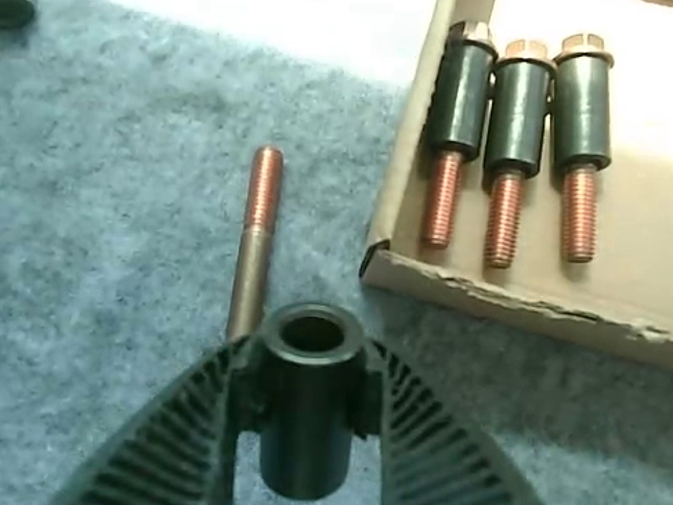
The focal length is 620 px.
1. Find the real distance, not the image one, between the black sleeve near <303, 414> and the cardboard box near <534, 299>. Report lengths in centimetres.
6.7
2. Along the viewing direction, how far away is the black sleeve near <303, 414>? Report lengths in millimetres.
117
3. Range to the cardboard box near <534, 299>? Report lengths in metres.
0.151
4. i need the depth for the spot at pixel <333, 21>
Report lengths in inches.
8.6
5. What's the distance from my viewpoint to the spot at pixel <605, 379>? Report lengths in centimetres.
19.5
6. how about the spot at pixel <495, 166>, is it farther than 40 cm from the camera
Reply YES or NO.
NO.
